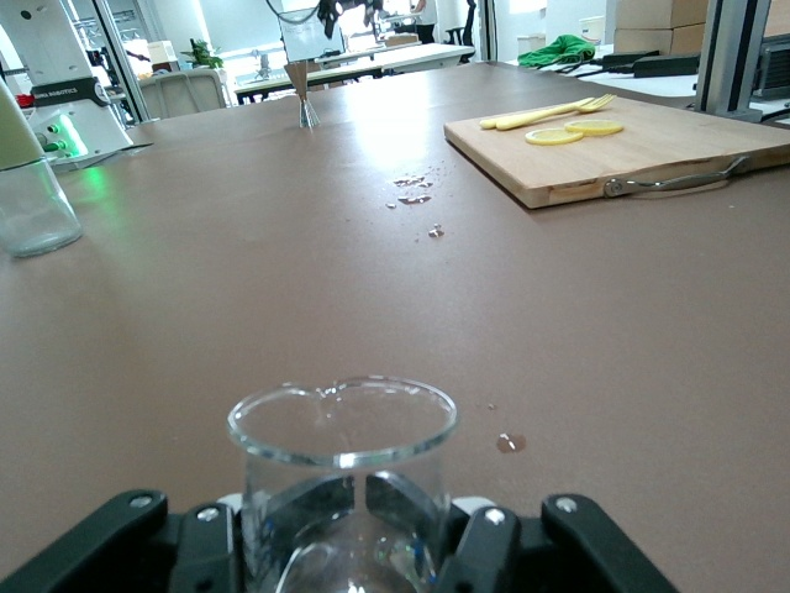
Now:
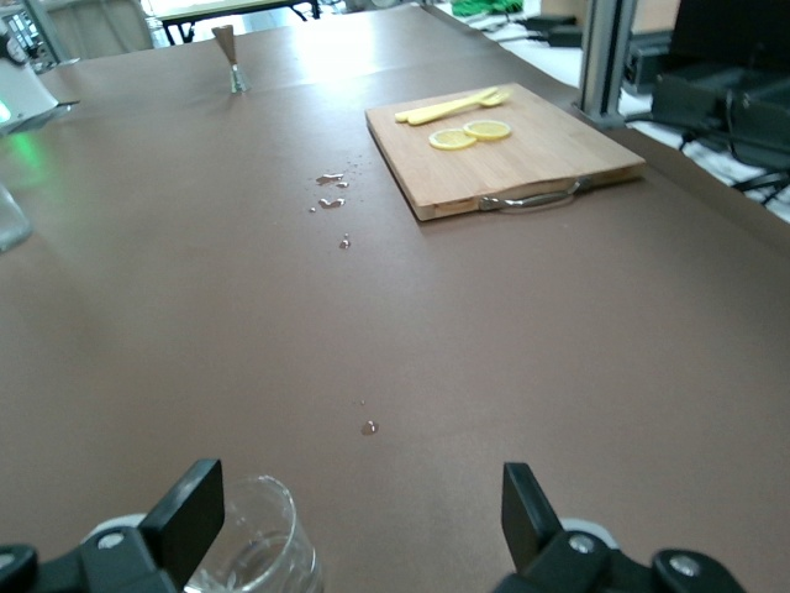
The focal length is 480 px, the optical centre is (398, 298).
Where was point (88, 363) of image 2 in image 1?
[109, 356]
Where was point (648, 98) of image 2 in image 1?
[781, 101]
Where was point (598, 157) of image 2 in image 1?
[751, 139]
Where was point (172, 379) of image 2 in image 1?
[212, 374]
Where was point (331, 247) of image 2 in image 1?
[419, 236]
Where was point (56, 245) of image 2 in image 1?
[102, 245]
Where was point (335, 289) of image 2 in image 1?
[429, 276]
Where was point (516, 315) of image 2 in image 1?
[702, 299]
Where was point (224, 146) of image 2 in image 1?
[290, 163]
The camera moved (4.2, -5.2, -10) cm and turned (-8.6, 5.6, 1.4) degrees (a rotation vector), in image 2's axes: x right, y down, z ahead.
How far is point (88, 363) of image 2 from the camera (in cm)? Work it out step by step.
Same point in image 1: (109, 356)
Lens distortion: small
With the camera's turn undone = (109, 356) rotated by (8.6, -5.6, -1.4) degrees = (44, 293)
Parallax in y = 293 - 363 = -70 px
Pixels from centre = 293 - 298 = -5 px
Depth = (focal length * move down - pixels from centre * move ahead) / parallax = (480 * (-5.2) - (-5) * (-10)) / (-70) = (-2496 - 50) / (-70) = -2546 / (-70) = 36.4 cm
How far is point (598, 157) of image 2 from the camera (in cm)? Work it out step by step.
Same point in image 1: (751, 139)
Lens distortion: small
With the camera's turn undone = (751, 139) rotated by (8.6, -5.6, -1.4) degrees = (698, 60)
Parallax in x = 698 - 598 = 100 px
Pixels from centre = 698 - 398 = 300 px
Depth = (focal length * move right - pixels from centre * move ahead) / parallax = (480 * 4.2 - 300 * (-10)) / 100 = (2016 - (-3000)) / 100 = 5016 / 100 = 50.2 cm
